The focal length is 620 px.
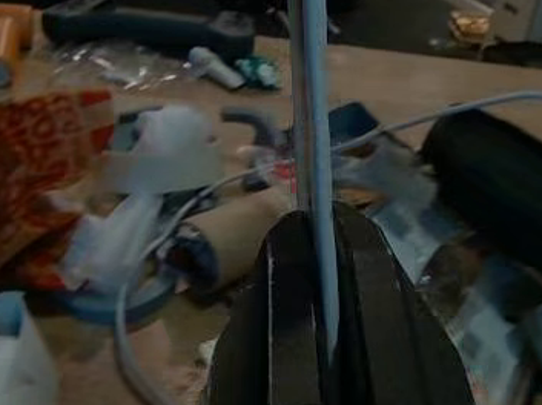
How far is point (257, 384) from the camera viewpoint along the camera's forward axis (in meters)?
0.07

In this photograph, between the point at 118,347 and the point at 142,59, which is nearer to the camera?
the point at 118,347

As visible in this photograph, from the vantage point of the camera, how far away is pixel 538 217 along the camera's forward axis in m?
0.31

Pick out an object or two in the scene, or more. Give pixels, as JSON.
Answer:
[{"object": "flat clear wrapper", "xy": [304, 8]}]

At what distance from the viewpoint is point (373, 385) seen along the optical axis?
6.8 centimetres

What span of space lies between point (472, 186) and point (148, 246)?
0.556 feet

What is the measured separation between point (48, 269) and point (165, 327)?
0.06m

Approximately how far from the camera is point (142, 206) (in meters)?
0.35

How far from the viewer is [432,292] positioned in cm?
31.8

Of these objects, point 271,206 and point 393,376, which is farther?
point 271,206

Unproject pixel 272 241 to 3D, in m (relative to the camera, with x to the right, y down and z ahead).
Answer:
(0.000, 0.005, 0.089)

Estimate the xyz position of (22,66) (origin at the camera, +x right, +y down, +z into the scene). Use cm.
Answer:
(-22.3, -12.2, 55.0)

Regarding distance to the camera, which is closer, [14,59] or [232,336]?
[232,336]

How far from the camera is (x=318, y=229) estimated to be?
0.08 metres

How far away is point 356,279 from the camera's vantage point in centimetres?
8.0

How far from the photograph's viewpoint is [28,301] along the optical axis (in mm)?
314

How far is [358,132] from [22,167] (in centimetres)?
23.9

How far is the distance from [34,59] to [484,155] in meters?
0.42
